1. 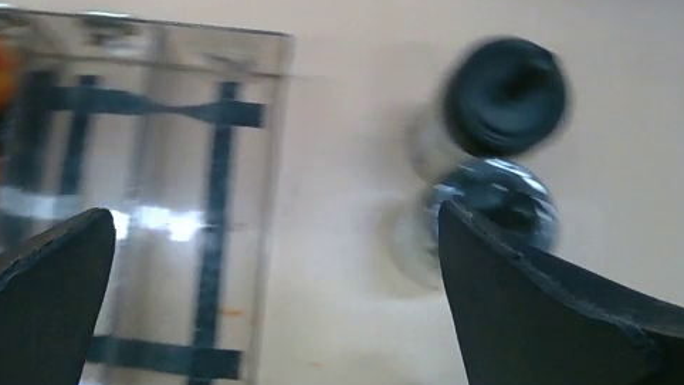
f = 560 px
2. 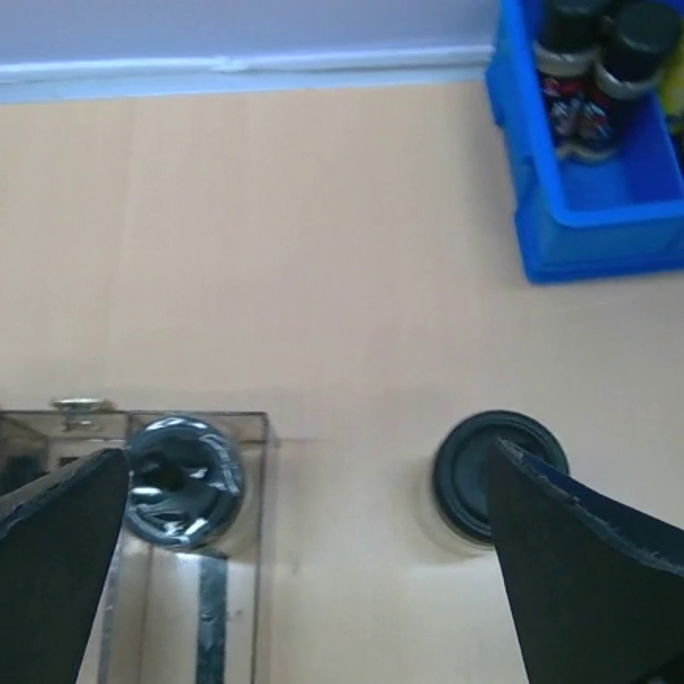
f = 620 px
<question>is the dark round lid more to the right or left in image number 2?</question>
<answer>left</answer>
